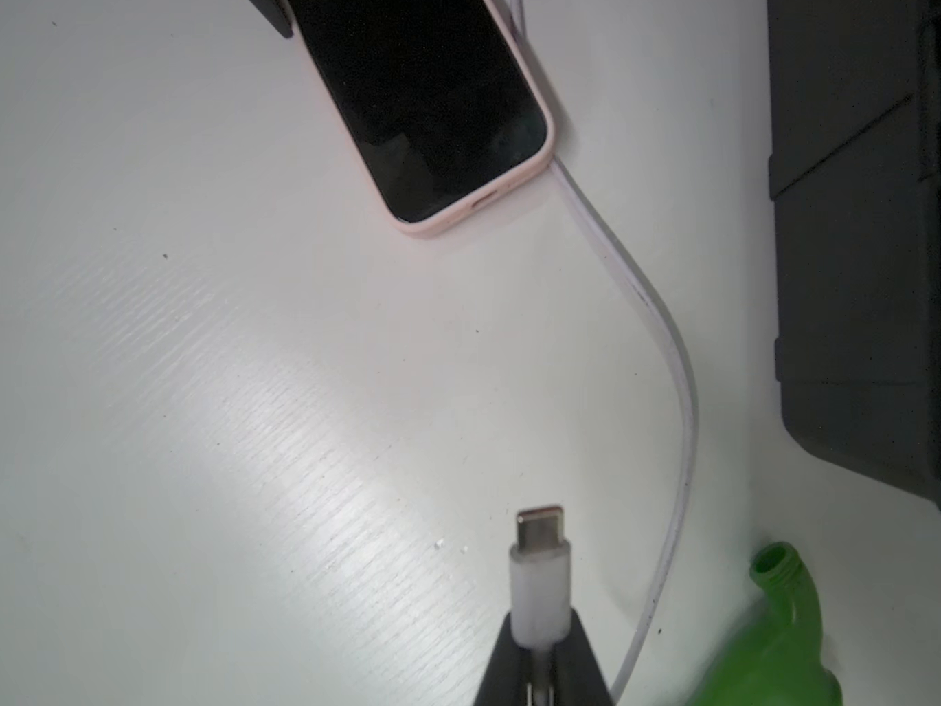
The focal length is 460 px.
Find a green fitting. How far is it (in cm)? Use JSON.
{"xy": [769, 680], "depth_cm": 17.1}
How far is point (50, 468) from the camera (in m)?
0.19
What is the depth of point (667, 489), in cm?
19.1
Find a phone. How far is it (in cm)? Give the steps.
Location: (412, 47)
Endpoints: (338, 110), (506, 27)
Span in pixels = √((506 - 338)² + (110 - 27)²) = 187 px
True span ≈ 7.3 cm
Depth = focal length × true span / span in pixels = 460 × 7.3 / 187 = 18.0 cm
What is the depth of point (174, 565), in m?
0.19
